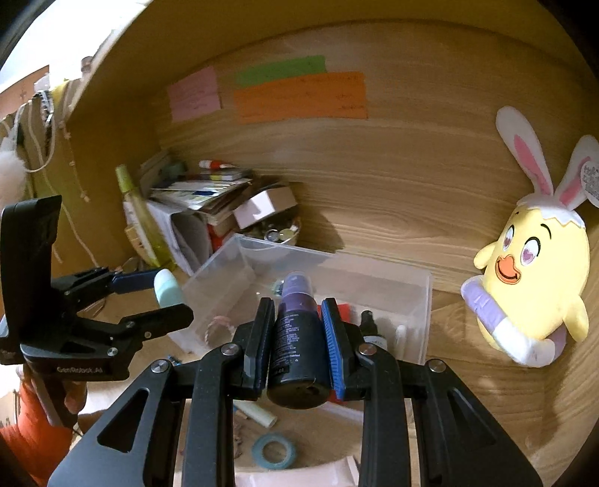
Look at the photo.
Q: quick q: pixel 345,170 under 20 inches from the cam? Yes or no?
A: Yes.
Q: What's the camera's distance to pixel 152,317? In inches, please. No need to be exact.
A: 5
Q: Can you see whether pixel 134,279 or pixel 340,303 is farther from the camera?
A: pixel 340,303
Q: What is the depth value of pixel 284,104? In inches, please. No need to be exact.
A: 11
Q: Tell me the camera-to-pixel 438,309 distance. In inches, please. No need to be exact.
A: 10
